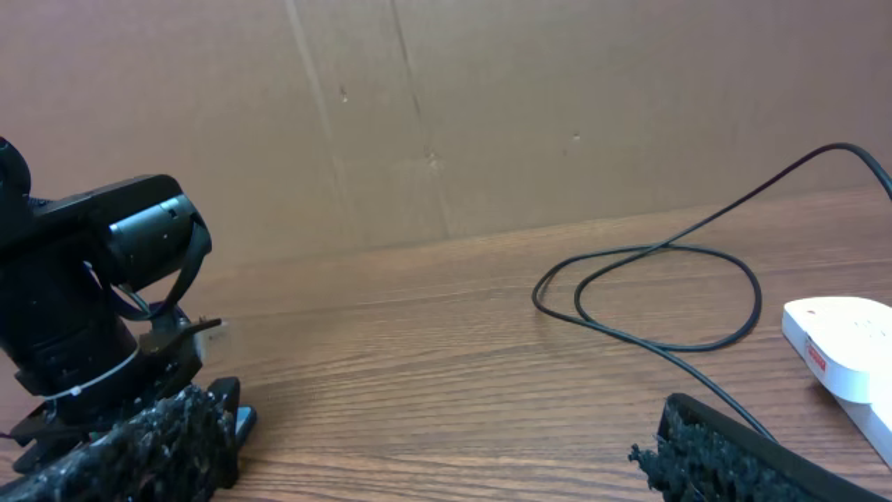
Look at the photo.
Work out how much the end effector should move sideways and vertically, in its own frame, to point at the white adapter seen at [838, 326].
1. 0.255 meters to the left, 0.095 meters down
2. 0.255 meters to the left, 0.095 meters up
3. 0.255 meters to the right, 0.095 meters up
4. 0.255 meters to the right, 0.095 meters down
4
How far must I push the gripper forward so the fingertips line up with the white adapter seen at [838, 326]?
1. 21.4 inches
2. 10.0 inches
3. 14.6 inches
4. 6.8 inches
4
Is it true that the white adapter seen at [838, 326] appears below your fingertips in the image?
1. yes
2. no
2
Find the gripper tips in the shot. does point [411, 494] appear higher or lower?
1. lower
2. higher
1
